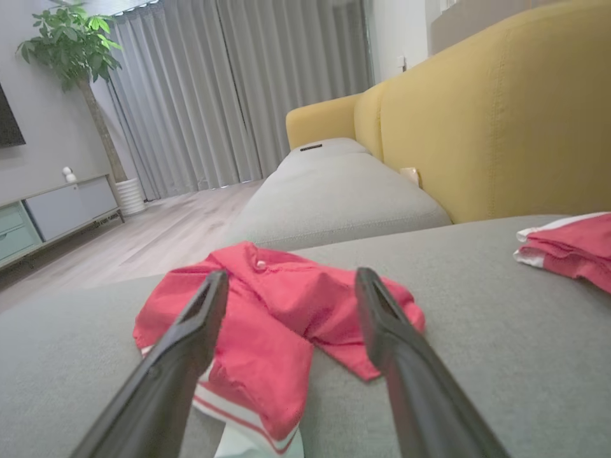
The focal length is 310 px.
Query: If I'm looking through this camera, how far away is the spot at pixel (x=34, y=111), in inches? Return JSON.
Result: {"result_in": 105.8}
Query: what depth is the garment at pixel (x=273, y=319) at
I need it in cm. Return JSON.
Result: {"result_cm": 24.7}
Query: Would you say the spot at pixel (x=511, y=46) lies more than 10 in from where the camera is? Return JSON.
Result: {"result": true}
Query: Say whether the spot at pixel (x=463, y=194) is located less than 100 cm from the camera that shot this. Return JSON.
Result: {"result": true}
